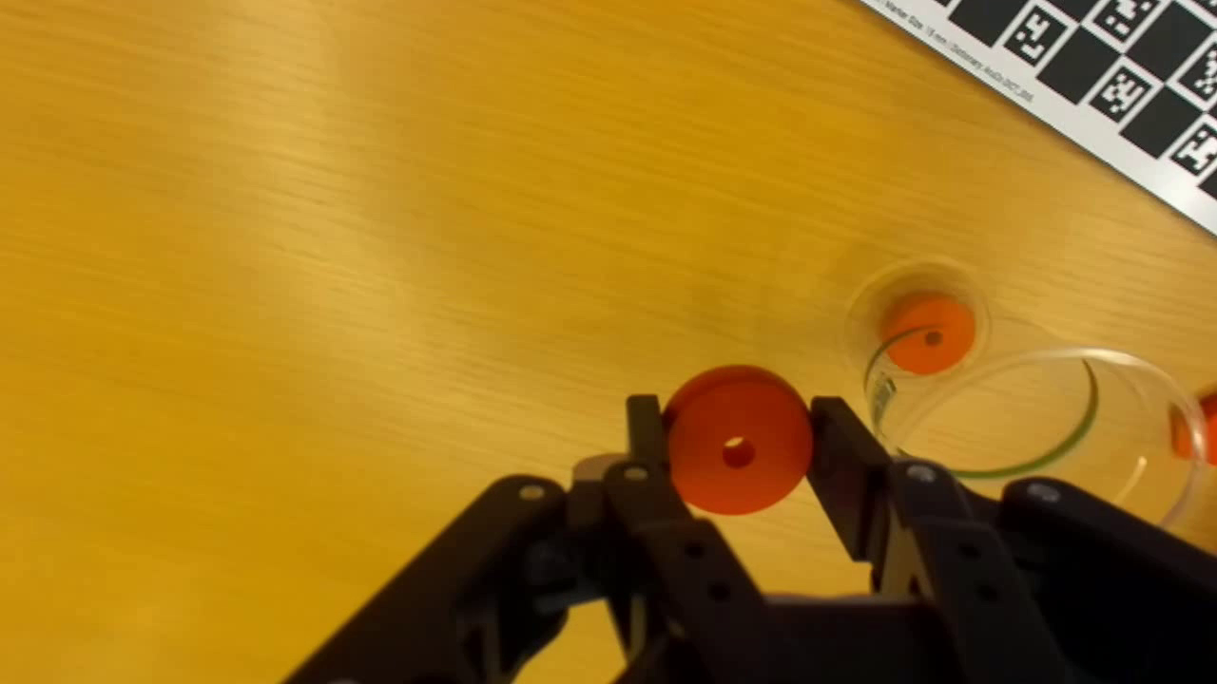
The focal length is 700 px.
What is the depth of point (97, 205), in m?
0.30
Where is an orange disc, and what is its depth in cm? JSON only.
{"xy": [927, 331], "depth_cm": 29.2}
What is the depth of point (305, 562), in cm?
40.0
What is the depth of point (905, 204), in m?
0.28
